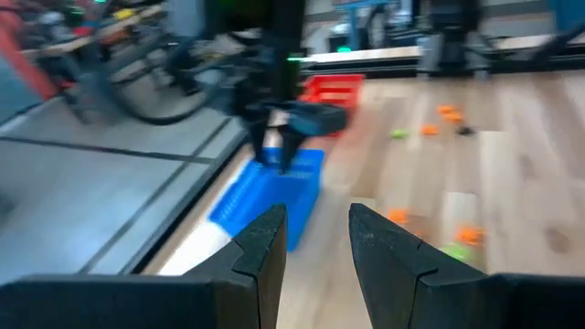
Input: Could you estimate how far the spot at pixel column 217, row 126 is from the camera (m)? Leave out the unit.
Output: 2.597
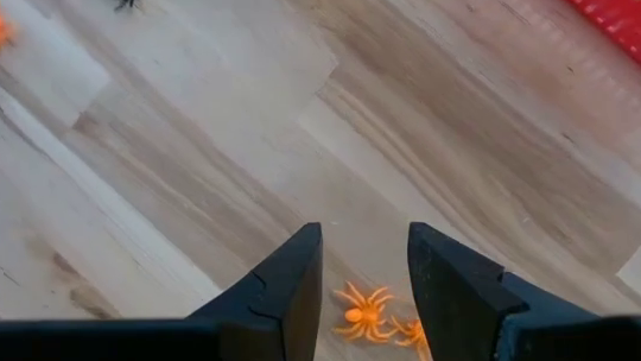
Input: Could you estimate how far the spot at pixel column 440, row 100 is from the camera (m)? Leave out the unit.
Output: 0.190
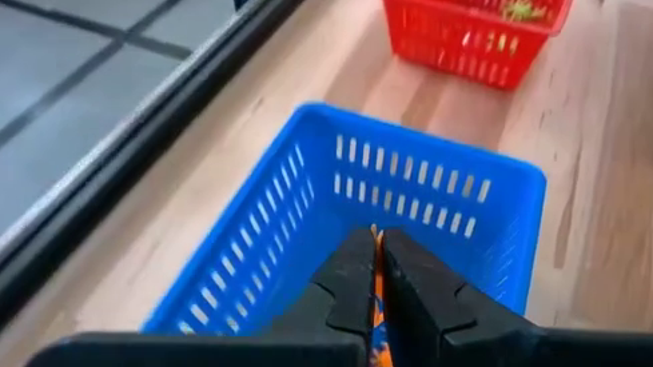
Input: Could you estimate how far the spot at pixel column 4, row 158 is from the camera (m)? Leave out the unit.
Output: 1.467
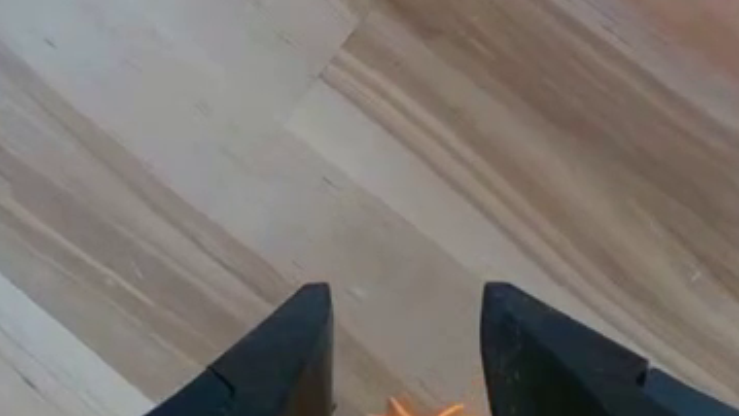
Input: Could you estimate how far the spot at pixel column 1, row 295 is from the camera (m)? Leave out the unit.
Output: 0.200
